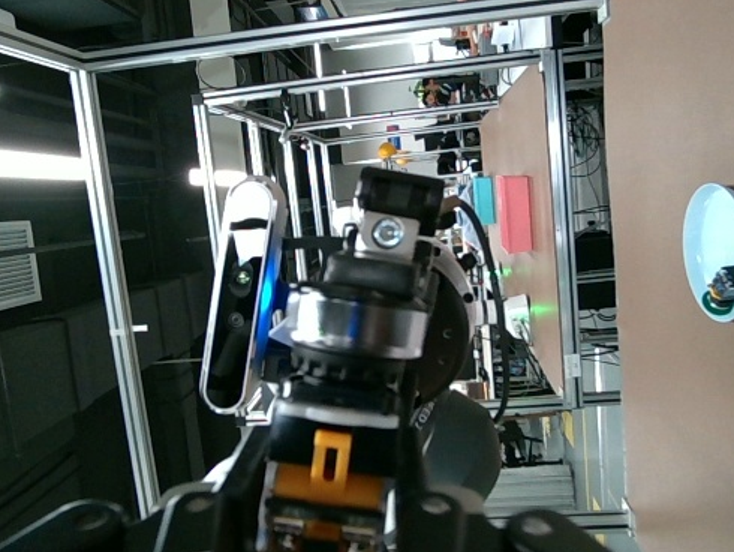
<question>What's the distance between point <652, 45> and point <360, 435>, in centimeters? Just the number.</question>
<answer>101.5</answer>
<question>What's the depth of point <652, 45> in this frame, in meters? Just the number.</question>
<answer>0.930</answer>
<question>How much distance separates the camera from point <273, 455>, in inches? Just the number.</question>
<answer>5.3</answer>
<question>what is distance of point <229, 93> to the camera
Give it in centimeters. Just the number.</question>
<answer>200.3</answer>
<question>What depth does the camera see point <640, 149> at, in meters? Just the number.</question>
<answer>1.040</answer>
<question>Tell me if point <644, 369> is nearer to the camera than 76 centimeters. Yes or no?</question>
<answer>no</answer>
